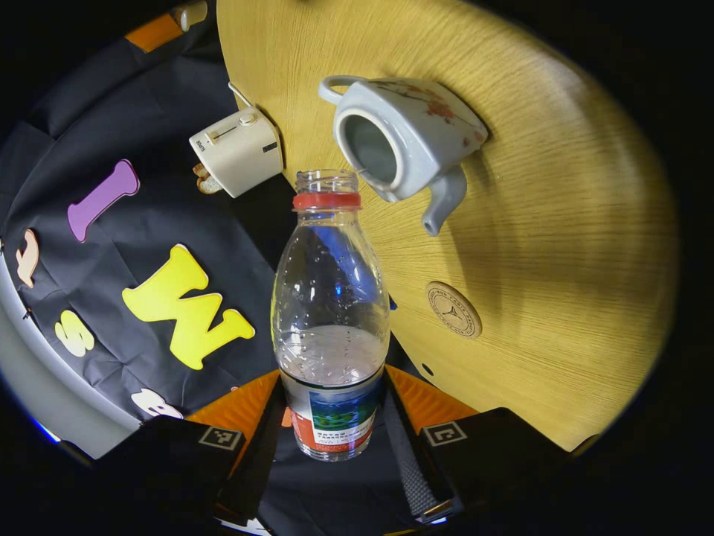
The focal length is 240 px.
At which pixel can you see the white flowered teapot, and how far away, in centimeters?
column 407, row 137, 8 cm
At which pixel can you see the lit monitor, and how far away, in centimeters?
no lit monitor visible
